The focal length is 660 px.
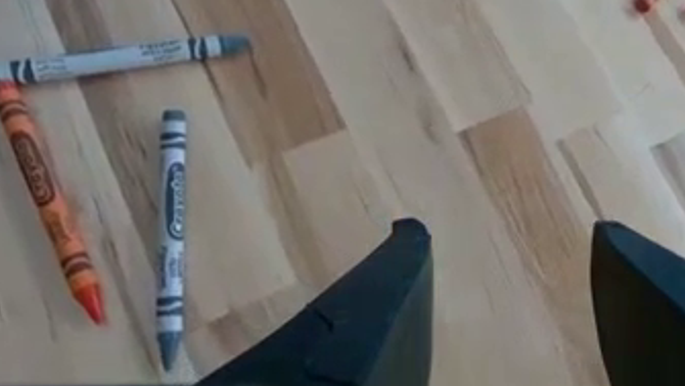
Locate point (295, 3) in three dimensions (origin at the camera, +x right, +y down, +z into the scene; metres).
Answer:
(-0.020, -0.084, 0.294)

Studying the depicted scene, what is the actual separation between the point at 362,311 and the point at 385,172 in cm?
20.6

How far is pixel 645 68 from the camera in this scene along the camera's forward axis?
0.320m

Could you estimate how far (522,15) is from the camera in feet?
1.036

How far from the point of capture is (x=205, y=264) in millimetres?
255

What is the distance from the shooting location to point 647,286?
0.251 feet

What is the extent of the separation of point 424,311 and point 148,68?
215mm

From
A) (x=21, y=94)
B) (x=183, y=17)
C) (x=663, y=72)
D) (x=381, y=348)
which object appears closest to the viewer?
(x=381, y=348)

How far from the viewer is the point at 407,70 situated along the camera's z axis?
0.967 ft

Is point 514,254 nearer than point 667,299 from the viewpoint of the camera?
No

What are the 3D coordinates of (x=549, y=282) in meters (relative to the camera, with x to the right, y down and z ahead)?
(0.088, 0.039, 0.276)

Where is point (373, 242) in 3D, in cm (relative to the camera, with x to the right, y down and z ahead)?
(1.3, 1.9, 26.9)

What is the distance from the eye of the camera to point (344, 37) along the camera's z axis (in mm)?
293

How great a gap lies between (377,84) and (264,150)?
0.188 feet

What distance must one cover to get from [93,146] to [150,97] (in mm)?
28

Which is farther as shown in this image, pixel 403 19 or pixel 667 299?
pixel 403 19

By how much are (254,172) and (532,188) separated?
12.0 cm

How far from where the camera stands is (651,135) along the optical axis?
0.308 m

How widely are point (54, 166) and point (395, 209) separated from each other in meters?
0.126

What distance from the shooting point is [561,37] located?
31.5cm

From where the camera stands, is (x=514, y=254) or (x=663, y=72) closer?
(x=514, y=254)

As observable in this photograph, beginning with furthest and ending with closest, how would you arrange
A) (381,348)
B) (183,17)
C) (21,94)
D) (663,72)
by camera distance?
1. (663,72)
2. (183,17)
3. (21,94)
4. (381,348)

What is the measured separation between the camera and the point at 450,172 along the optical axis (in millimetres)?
283
